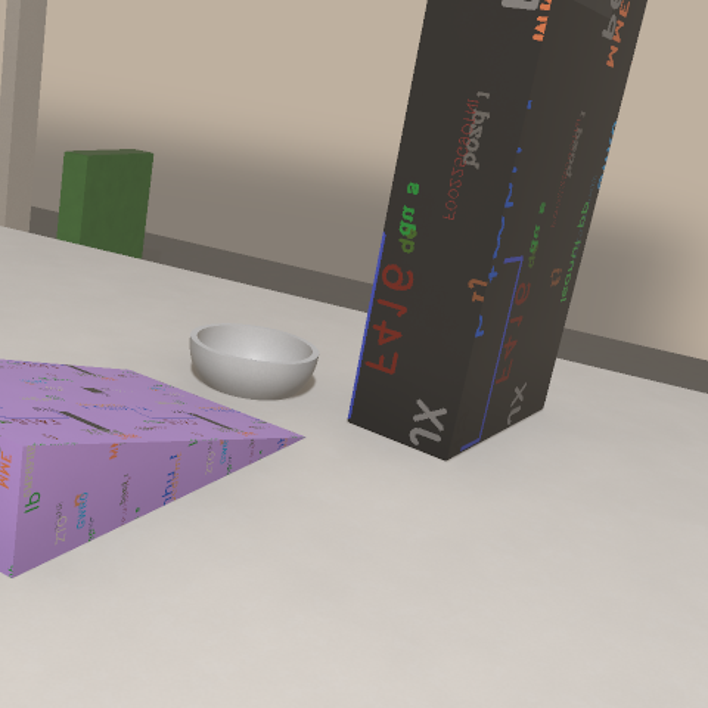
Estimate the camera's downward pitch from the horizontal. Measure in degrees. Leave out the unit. 16
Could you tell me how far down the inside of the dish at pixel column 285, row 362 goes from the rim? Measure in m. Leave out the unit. 0.014
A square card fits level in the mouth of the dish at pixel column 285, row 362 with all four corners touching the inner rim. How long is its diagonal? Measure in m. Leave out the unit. 0.048
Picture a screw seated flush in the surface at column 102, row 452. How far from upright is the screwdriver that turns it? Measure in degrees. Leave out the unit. 89
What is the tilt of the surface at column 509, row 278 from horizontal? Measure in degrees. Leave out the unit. 90
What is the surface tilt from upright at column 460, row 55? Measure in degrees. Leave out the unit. 0
